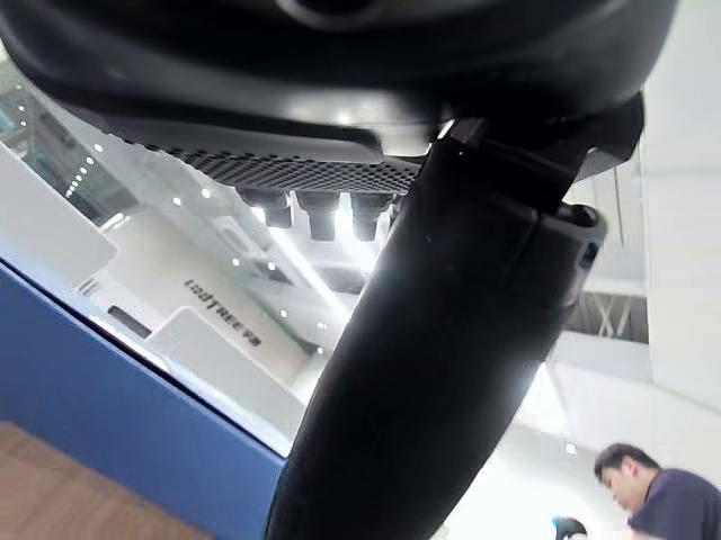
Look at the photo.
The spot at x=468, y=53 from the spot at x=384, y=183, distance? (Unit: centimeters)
5.4 centimeters

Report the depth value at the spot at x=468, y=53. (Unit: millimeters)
38 millimeters

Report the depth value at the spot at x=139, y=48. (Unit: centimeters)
3.9 centimeters

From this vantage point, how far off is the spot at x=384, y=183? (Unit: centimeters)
9.2 centimeters

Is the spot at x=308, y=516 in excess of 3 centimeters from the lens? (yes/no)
Yes

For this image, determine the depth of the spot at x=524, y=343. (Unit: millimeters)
54 millimeters

